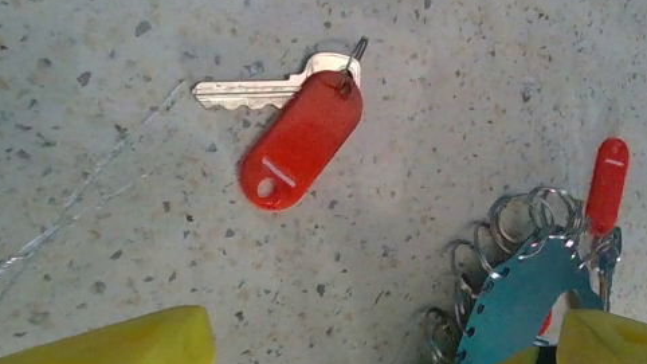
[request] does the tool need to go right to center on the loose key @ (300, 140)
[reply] No
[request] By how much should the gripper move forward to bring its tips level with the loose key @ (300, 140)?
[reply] 0.07 m
